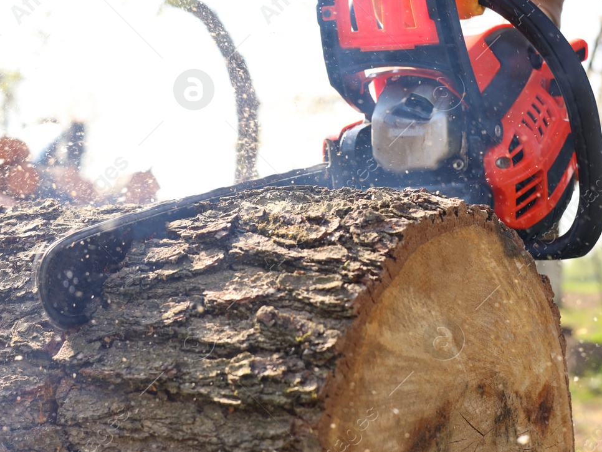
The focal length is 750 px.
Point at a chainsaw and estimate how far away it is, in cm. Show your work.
Pixel: (411, 118)
Endpoints: (40, 258), (582, 58)
Apparent size = √((582 - 40)² + (258 - 58)²) = 578 px
Real size ≈ 48.3 cm
Depth = focal length · real size / apparent size = 750 · 48.3 / 578 = 62.7 cm
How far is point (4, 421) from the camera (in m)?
0.51
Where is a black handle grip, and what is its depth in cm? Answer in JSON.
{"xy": [576, 117], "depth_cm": 61.9}
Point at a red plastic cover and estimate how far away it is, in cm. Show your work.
Pixel: (382, 9)
Endpoints: (323, 7), (429, 13)
Apparent size = √((429 - 323)² + (13 - 7)²) = 106 px
Real size ≈ 8.6 cm
Depth = focal length · real size / apparent size = 750 · 8.6 / 106 = 60.8 cm
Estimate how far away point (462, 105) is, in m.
0.63
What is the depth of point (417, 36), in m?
0.61
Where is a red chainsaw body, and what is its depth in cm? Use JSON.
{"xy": [431, 70], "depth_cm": 62.3}
